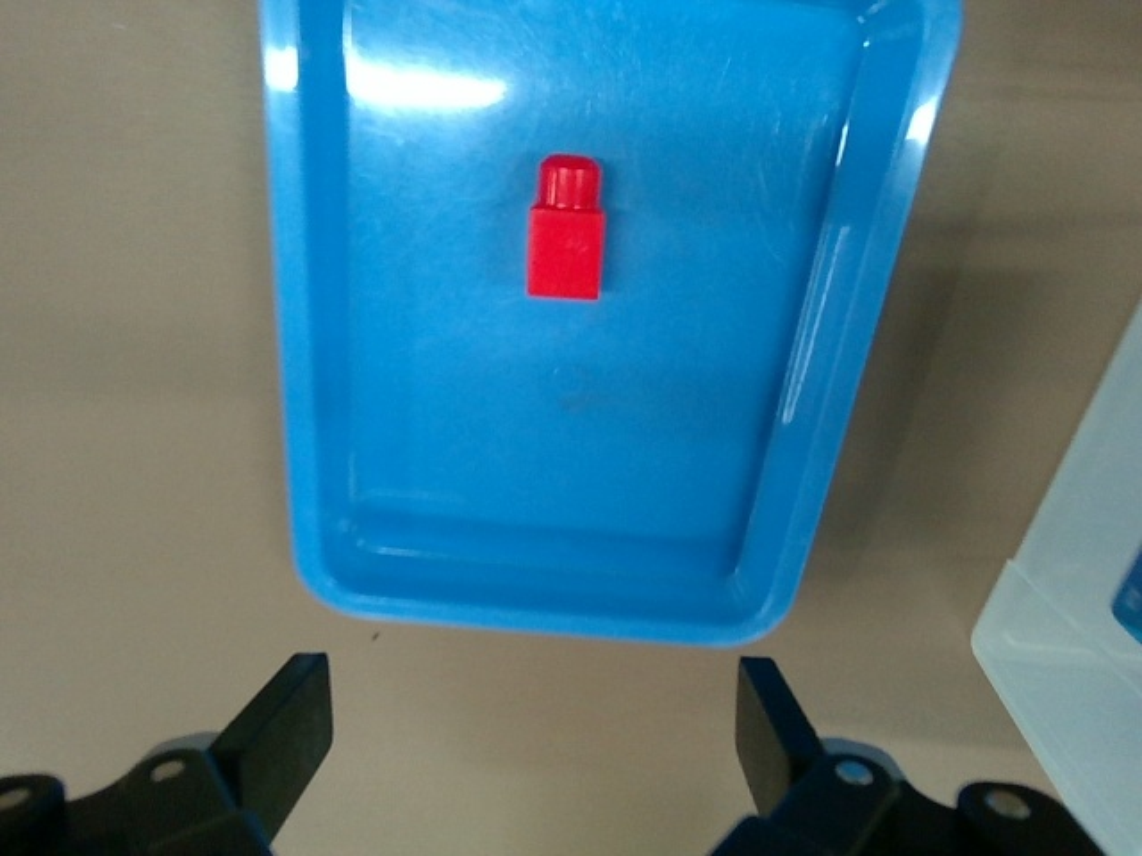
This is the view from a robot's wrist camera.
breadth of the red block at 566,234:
3.0 centimeters
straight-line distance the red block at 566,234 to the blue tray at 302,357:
13.0 centimeters
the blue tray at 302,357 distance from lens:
30.7 centimeters
